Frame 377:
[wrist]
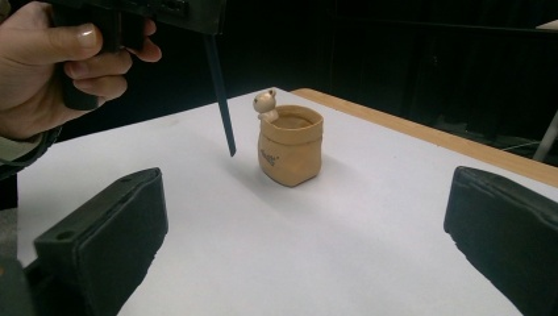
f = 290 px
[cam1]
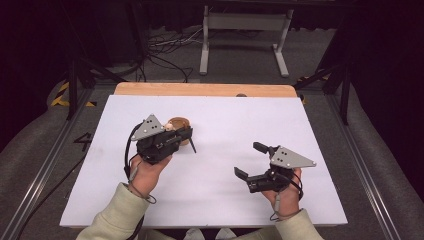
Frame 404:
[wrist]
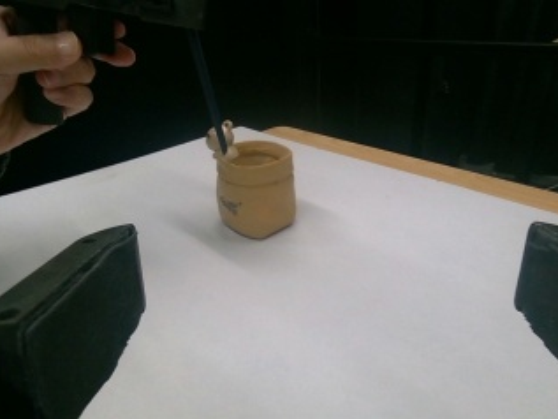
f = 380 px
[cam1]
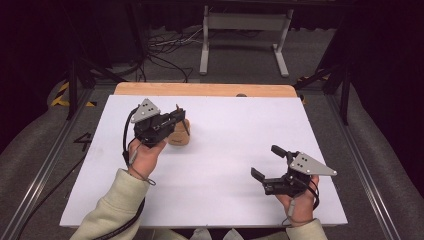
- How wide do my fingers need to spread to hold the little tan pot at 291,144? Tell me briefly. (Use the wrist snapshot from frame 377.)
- Around 3.0in across.
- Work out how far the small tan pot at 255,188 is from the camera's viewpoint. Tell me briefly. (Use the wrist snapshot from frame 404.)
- About 13.8in from the camera.
